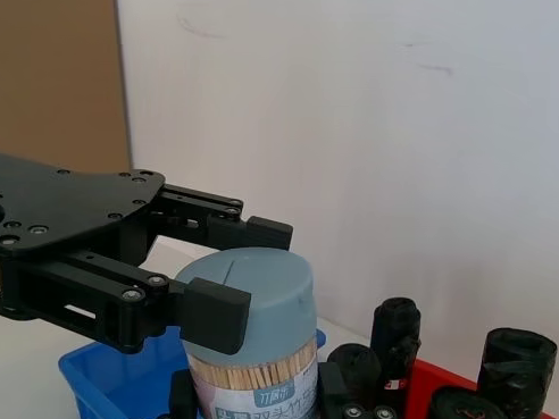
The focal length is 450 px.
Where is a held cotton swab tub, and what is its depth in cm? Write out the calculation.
Location: (256, 368)
Edges: (189, 368), (317, 356)
Span in the image = √((317 - 189)² + (368 - 356)²) = 129 px
Actual span ≈ 4.2 cm
Distance from the camera = focal length × actual span / span in the image = 450 × 4.2 / 129 = 14.7 cm
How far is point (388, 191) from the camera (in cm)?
53.6
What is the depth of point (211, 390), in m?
0.14
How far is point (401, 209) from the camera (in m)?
0.53
